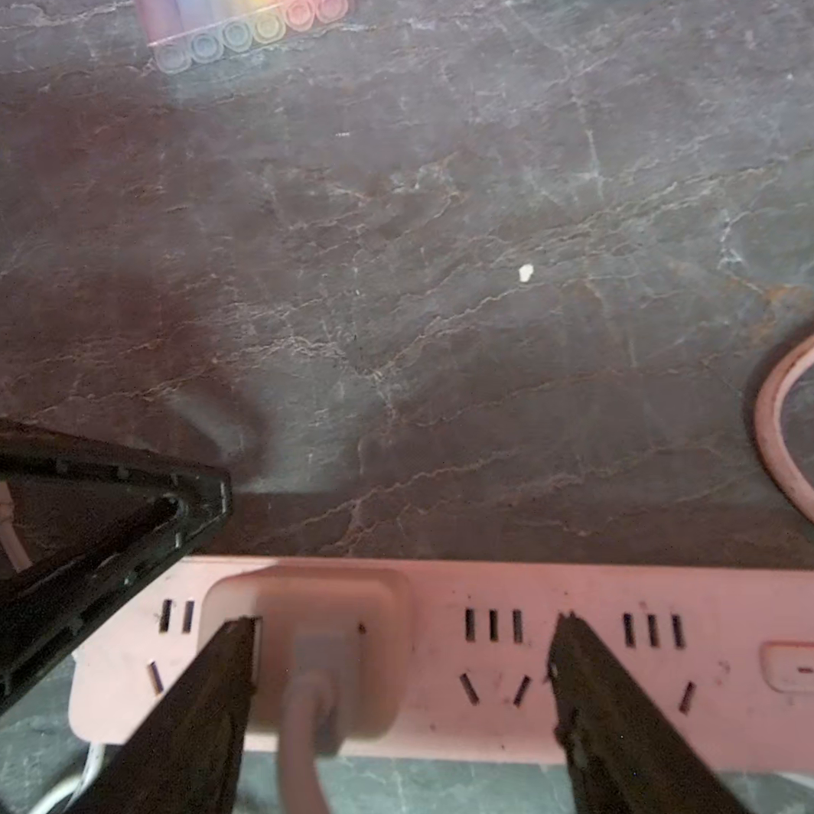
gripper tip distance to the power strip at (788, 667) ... 0.11 m.
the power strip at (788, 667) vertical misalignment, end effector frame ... Down: 0.04 m.
